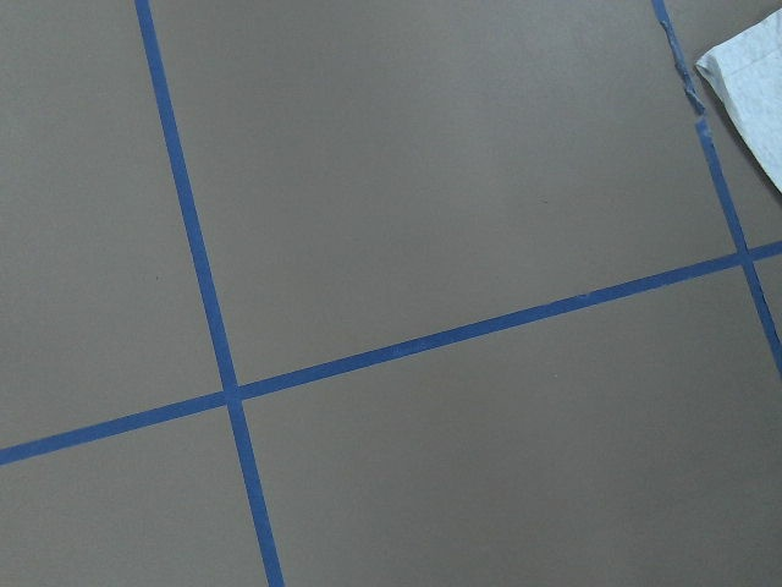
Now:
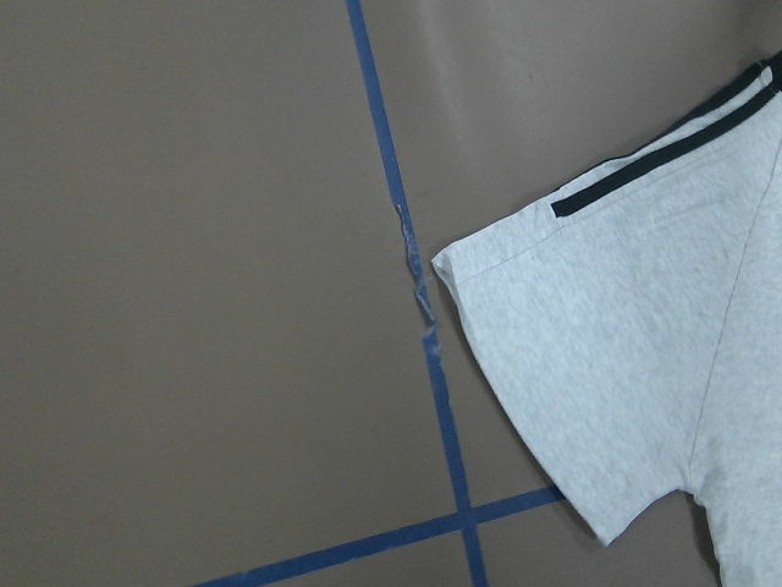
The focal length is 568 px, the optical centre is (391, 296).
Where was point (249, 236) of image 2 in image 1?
[555, 51]
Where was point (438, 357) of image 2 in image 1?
[709, 138]
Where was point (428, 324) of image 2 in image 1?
[698, 113]
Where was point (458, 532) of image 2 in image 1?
[739, 267]
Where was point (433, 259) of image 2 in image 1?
[697, 62]
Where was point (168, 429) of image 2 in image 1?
[517, 195]
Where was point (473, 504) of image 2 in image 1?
[749, 247]
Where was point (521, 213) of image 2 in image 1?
[765, 21]
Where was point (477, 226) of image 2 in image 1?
[727, 35]
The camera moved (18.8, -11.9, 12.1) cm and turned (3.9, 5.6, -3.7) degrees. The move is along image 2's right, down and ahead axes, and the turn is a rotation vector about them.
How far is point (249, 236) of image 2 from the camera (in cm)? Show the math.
Same point in image 1: (555, 51)
Lens distortion: small
Corrected for the turn = (555, 51) rotated by (-3.9, -5.6, 3.7) degrees = (506, 109)
Parallax in x = 506 - 249 = 257 px
Pixels from centre = 506 - 391 = 115 px
Depth = (focal length * move right - pixels from centre * move ahead) / parallax = (568 * 18.8 - 115 * 12.1) / 257 = (10678.4 - 1391.5) / 257 = 9286.9 / 257 = 36.1 cm
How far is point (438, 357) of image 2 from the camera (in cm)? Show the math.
Same point in image 1: (709, 138)
Lens distortion: small
Corrected for the turn = (709, 138) rotated by (-3.9, -5.6, 3.7) degrees = (643, 203)
Parallax in x = 643 - 438 = 205 px
Pixels from centre = 643 - 391 = 252 px
Depth = (focal length * move right - pixels from centre * move ahead) / parallax = (568 * 18.8 - 252 * 12.1) / 205 = (10678.4 - 3049.2) / 205 = 7629.2 / 205 = 37.2 cm
